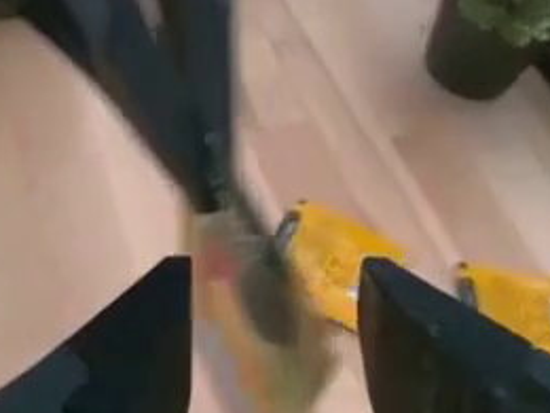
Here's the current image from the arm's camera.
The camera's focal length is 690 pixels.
Taking depth into account, the surface at (386, 339) and the surface at (252, 51) are 16.6 in apart.
Straight-line distance, the surface at (407, 350) to the surface at (176, 79): 2.7 in.
The surface at (282, 75) and the surface at (362, 98) sit about 2.3 in from each other.
Measured from the camera, the surface at (252, 51) is 19.4 in away.
The surface at (282, 75) is more remote from the camera than the surface at (89, 62) by 14.0 in.
Of the surface at (386, 339) and the surface at (176, 79), the camera is closer to the surface at (386, 339).
From the camera's viewpoint, the closer of the surface at (362, 98) and the surface at (407, 350) is the surface at (407, 350).
